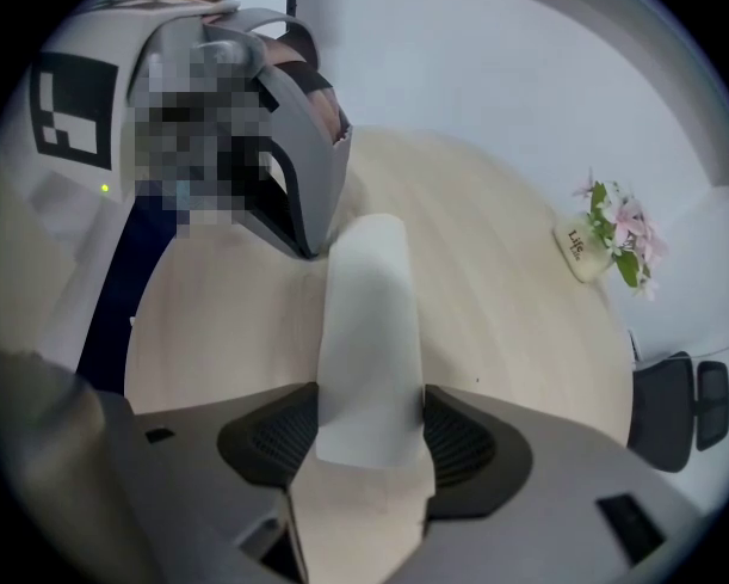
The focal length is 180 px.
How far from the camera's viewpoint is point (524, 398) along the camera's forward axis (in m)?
0.116

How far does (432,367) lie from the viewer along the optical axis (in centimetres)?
12.0

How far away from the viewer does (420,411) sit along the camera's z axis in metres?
0.085

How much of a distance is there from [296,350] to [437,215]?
194mm

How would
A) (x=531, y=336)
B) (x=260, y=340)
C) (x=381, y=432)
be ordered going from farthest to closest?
(x=531, y=336) > (x=260, y=340) > (x=381, y=432)

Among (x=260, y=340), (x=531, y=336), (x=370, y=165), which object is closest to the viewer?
(x=260, y=340)

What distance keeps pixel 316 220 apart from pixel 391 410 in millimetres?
115

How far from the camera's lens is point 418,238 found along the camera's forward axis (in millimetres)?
168

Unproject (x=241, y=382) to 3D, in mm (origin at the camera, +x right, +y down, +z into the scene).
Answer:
(-84, 61, 101)

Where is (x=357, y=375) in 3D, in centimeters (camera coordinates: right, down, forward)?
(-0.4, 4.6, 9.4)

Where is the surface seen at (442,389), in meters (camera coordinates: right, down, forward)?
(0.038, 0.049, 0.078)

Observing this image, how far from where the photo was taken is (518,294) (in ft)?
0.527

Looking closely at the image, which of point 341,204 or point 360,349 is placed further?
point 341,204

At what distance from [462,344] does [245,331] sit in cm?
16.6

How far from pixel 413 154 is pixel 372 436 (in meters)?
0.348

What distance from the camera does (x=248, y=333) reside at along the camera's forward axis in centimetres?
11.4

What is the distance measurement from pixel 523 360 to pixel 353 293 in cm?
17.1

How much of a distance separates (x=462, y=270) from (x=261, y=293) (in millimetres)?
177

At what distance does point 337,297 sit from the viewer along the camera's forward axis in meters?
0.118

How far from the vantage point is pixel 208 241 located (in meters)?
0.140

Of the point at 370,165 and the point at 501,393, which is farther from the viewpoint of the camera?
the point at 370,165

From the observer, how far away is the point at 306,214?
93 millimetres
